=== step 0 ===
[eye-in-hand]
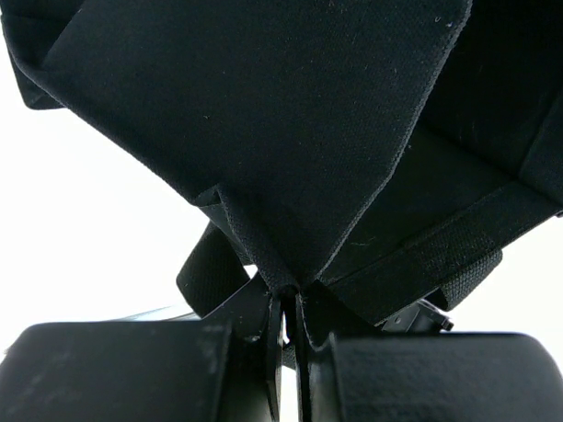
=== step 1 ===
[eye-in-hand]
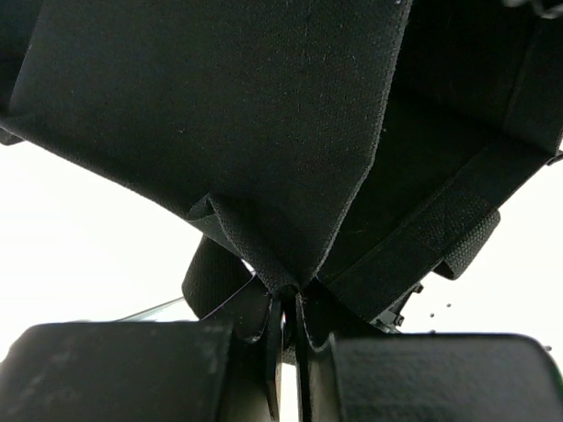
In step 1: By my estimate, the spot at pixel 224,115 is 5 in from the camera.
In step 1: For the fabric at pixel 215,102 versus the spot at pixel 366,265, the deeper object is the spot at pixel 366,265.
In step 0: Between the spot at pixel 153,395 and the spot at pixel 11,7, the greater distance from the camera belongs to the spot at pixel 11,7.
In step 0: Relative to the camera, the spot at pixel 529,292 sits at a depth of 29 in.
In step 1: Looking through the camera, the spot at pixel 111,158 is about 6 in away.
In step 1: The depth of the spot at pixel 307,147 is 5 in.
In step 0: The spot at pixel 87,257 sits 22 in from the camera.
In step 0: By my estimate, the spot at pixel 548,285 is 28 in from the camera.
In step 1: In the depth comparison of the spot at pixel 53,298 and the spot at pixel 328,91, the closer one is the spot at pixel 328,91.
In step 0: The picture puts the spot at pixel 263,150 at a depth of 5 in.
